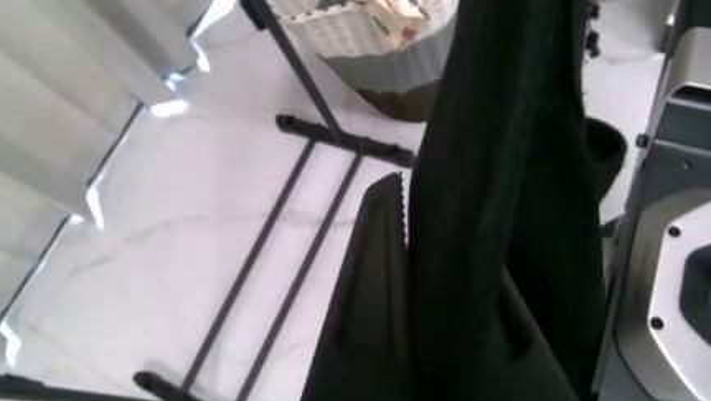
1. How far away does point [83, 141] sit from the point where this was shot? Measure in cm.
150.7 cm
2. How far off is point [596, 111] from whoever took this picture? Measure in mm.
1205 mm
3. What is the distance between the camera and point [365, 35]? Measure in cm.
99.9 cm
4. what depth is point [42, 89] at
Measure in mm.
1359 mm
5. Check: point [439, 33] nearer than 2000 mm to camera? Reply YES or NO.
YES
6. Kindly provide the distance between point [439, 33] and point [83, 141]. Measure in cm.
104.5 cm
